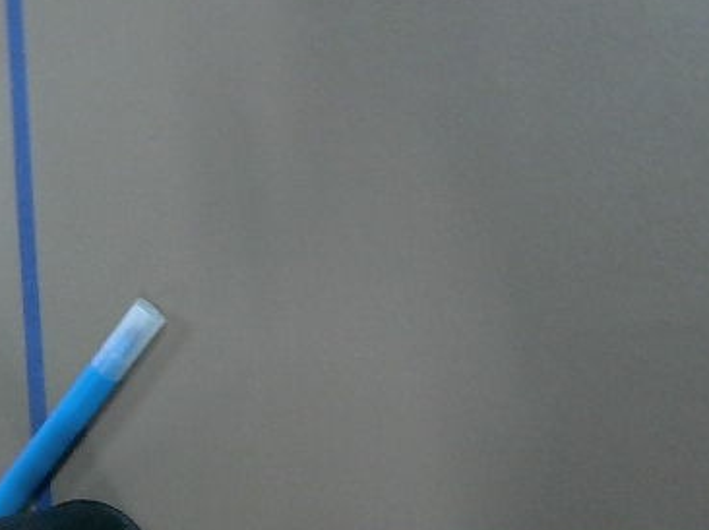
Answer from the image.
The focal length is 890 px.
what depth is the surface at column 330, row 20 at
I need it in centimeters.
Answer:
The range from the camera to the surface at column 330, row 20 is 38.2 cm.
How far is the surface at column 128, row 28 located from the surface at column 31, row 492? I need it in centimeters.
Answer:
The Euclidean distance from the surface at column 128, row 28 to the surface at column 31, row 492 measures 22.0 cm.
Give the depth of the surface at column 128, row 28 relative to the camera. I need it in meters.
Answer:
The surface at column 128, row 28 has a depth from the camera of 0.420 m.
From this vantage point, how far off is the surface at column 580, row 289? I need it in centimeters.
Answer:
The distance between the lens and the surface at column 580, row 289 is 33.2 cm.
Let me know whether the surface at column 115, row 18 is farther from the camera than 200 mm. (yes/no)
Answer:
yes
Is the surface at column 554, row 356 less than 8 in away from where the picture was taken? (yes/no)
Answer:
no
